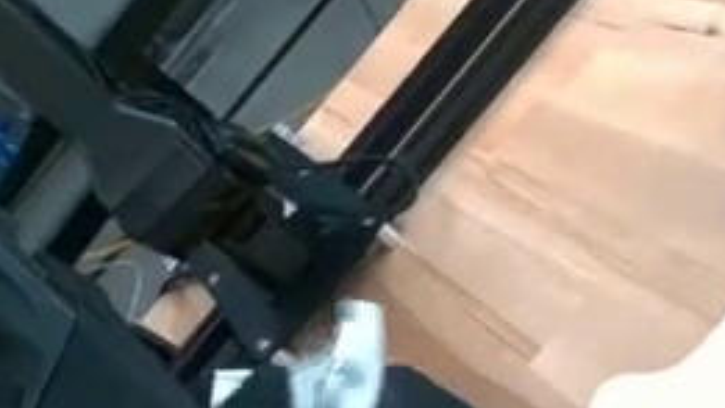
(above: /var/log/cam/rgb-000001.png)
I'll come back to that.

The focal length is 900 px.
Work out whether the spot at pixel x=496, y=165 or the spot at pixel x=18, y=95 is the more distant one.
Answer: The spot at pixel x=496, y=165.
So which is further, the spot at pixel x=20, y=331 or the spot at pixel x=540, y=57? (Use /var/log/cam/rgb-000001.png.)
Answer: The spot at pixel x=540, y=57.
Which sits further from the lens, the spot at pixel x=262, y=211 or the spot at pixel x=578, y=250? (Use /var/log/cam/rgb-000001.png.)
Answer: The spot at pixel x=262, y=211.
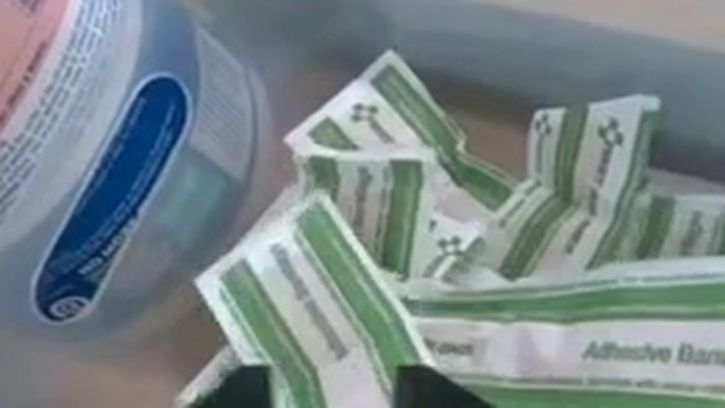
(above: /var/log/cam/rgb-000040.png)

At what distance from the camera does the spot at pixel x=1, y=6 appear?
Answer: 15.2 cm.
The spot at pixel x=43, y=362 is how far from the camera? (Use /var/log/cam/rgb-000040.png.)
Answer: 18.0 cm.
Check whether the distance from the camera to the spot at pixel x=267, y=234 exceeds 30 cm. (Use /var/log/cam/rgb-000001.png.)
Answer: Yes.
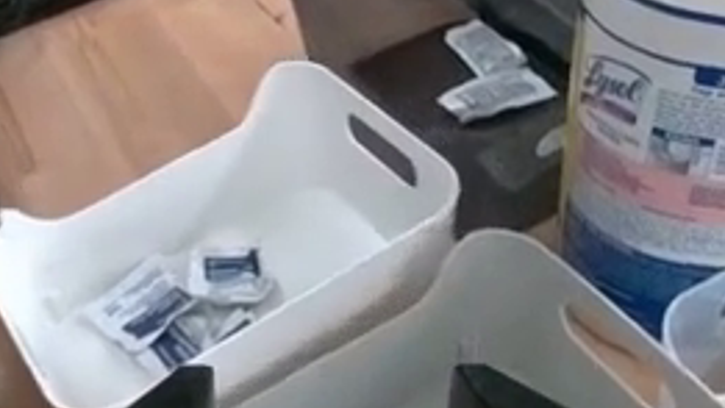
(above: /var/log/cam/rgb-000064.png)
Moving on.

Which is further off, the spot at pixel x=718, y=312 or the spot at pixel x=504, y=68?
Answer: The spot at pixel x=504, y=68.
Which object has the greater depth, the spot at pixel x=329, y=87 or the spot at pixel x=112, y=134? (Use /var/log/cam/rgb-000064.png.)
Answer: The spot at pixel x=112, y=134.
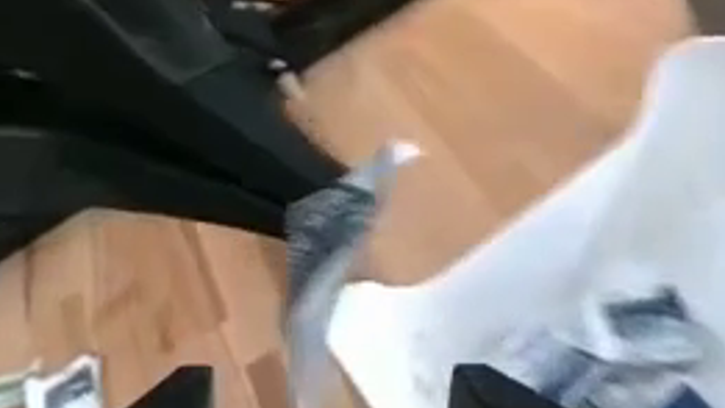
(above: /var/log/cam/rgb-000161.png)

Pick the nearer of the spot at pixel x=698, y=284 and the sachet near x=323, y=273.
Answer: The sachet near x=323, y=273.
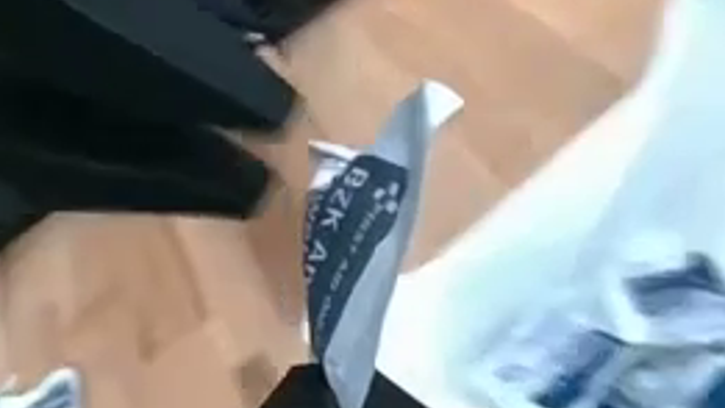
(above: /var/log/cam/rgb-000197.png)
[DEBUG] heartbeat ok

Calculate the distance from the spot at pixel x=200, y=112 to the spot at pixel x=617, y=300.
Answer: 24.4 cm.
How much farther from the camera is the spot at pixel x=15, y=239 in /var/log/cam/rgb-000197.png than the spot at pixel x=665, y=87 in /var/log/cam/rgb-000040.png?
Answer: 40.9 cm.
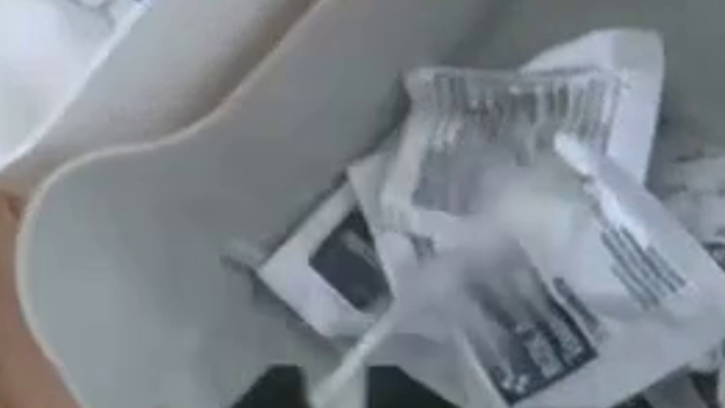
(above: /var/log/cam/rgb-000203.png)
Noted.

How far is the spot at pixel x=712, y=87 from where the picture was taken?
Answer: 20.1 cm.
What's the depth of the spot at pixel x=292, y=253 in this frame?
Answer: 21.5 cm.
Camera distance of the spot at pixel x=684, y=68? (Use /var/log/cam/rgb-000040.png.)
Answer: 17.1 cm.
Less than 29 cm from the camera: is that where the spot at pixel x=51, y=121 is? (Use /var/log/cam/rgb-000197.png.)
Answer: Yes.
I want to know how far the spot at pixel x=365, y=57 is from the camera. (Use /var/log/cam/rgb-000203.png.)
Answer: 19.0 cm.
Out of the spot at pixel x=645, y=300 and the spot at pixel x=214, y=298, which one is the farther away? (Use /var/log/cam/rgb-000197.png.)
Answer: The spot at pixel x=214, y=298.
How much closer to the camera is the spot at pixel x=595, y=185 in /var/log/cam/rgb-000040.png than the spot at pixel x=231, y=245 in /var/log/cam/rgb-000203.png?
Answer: 3.0 cm.
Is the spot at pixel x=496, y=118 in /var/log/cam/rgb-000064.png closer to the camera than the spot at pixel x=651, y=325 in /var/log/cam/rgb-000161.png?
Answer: No.
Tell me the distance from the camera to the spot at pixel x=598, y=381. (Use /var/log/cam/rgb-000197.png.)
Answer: 31.9 cm.
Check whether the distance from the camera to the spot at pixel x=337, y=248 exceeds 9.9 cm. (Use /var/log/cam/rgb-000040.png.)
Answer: Yes.
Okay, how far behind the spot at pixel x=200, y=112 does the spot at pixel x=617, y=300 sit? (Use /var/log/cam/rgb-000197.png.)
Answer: 21.0 cm.
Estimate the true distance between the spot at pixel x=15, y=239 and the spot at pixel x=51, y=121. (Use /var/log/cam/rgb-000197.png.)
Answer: 48.9 cm.
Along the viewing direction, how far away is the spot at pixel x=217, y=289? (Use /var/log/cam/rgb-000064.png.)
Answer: 44.6 cm.
